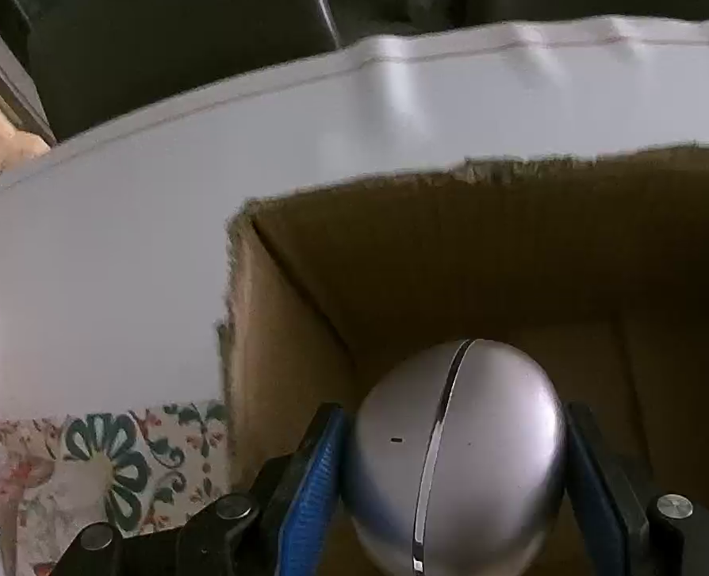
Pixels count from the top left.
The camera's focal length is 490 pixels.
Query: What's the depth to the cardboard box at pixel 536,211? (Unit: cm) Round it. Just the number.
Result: 16
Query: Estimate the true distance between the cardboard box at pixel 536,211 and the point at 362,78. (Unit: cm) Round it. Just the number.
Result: 28
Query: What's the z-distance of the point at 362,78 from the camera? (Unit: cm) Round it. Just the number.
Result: 39
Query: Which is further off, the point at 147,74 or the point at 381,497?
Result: point at 147,74
